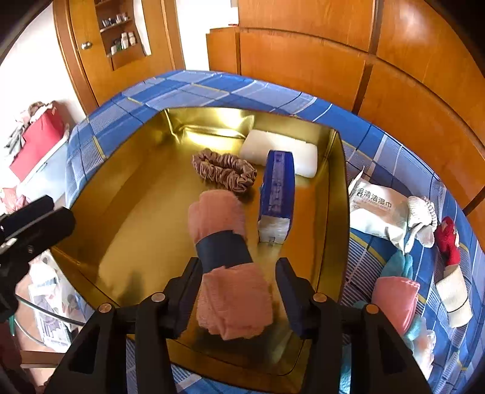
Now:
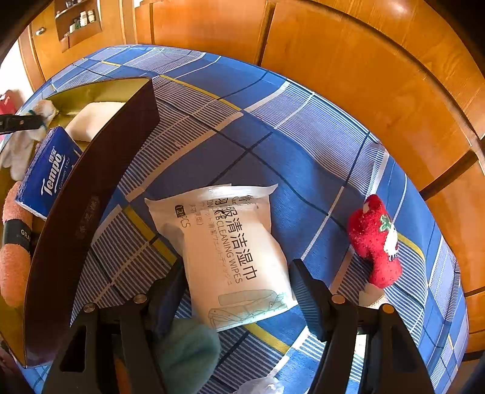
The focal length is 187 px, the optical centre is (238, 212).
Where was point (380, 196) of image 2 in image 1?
[444, 217]
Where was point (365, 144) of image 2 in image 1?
[432, 182]
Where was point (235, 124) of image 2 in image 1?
[376, 172]
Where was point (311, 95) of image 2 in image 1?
[401, 146]
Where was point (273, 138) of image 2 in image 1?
[395, 182]
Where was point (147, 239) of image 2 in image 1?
[365, 247]
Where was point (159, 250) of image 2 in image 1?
[373, 254]
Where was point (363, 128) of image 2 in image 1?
[430, 169]
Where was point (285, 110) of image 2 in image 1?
[391, 160]
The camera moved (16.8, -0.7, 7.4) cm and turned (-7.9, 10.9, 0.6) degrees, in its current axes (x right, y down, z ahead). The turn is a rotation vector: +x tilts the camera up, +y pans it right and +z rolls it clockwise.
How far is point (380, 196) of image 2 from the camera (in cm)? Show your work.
In image 1: (444, 217)
Lens distortion: too large to triangulate
Depth by eye: about 16.8 cm
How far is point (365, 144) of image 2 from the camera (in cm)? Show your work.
In image 1: (432, 182)
Lens distortion: too large to triangulate
Depth by eye: about 19.7 cm
